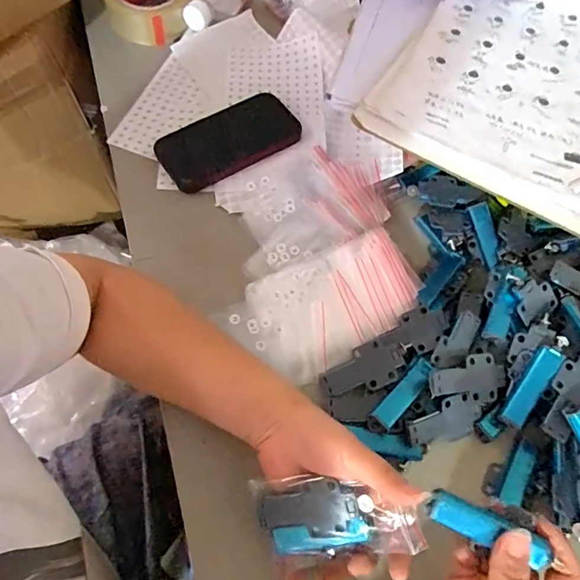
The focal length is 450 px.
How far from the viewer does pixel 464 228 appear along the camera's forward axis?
1.612 ft

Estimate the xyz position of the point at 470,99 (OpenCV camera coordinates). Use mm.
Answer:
(173, -184, 437)

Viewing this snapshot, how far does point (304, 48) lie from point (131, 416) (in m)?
0.528

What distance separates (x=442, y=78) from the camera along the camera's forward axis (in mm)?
444

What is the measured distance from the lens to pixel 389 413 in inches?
15.74

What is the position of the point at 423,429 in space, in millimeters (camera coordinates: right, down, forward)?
(116, 121, 395)

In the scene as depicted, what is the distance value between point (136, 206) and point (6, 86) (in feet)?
0.783

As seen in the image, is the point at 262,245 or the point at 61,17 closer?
the point at 262,245

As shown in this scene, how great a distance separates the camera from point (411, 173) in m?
0.522

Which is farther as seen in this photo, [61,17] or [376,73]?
[61,17]

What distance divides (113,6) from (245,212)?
0.335m

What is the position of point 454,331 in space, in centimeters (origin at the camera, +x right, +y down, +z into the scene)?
(15.4, 3.9, 42.3)

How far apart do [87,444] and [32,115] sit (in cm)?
44.1

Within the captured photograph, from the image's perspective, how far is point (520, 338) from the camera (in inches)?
16.51

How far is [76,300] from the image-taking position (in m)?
0.334

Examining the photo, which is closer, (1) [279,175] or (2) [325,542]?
(2) [325,542]

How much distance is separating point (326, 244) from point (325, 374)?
14.5 centimetres

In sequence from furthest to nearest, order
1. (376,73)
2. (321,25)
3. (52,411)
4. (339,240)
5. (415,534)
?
(52,411), (321,25), (339,240), (376,73), (415,534)

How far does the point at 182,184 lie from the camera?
1.697 feet

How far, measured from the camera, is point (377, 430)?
39.7 centimetres

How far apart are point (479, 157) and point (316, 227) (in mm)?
176

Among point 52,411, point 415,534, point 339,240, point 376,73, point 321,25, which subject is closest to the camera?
point 415,534

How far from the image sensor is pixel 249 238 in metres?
0.483
